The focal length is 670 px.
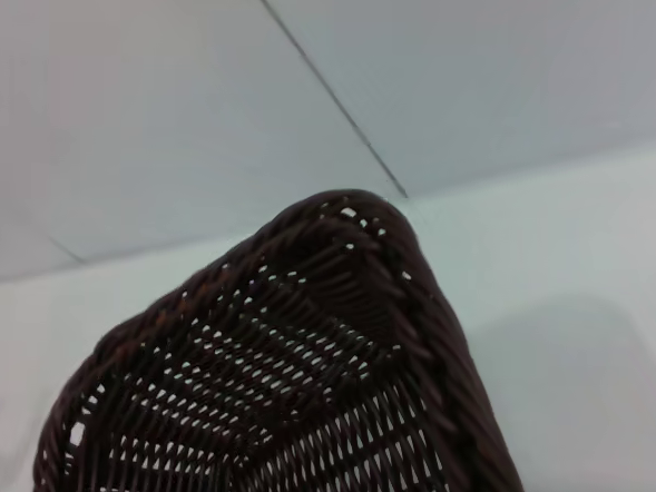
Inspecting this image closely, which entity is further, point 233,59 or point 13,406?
point 13,406

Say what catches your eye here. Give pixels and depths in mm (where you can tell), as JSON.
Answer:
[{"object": "black basket", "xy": [313, 386]}, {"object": "table", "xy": [579, 320], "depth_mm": 352}]

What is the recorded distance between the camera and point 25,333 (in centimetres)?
69.5

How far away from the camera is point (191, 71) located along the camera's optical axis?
0.451 m

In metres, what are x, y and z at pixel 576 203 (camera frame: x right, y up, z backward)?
(0.148, 0.026, -0.401)

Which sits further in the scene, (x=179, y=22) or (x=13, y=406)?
(x=13, y=406)

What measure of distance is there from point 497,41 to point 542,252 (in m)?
0.122

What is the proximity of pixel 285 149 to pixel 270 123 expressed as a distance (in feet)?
0.087

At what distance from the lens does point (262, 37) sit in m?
0.414

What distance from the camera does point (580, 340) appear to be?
34.4 cm

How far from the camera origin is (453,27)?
378 mm

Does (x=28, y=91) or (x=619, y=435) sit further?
(x=28, y=91)

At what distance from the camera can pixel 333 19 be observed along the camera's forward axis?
39.4cm

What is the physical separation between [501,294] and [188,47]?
24.8cm

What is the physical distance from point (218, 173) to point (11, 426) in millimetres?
292

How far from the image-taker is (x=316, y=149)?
19.09 inches

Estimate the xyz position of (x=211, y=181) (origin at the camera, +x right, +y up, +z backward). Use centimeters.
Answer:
(-9.4, 5.2, -54.7)

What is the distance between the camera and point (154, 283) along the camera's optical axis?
615 millimetres
